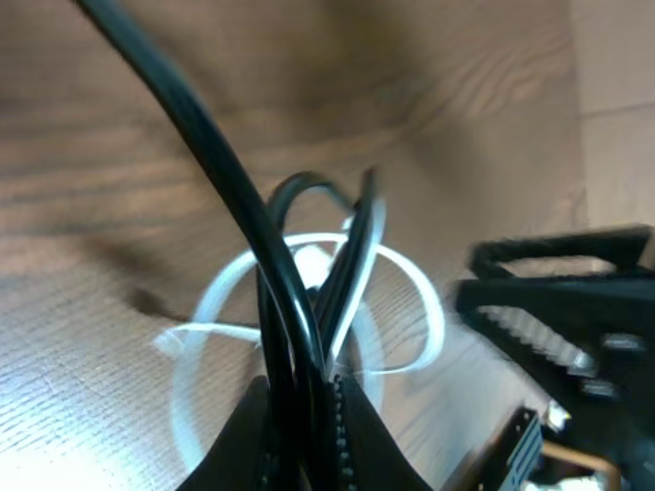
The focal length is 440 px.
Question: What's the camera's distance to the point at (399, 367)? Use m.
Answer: 0.393m from the camera.

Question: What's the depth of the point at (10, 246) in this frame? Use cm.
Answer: 18.2cm, roughly.

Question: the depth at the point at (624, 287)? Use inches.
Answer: Maybe 6.2in.

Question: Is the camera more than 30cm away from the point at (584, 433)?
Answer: no

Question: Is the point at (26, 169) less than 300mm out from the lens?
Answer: yes

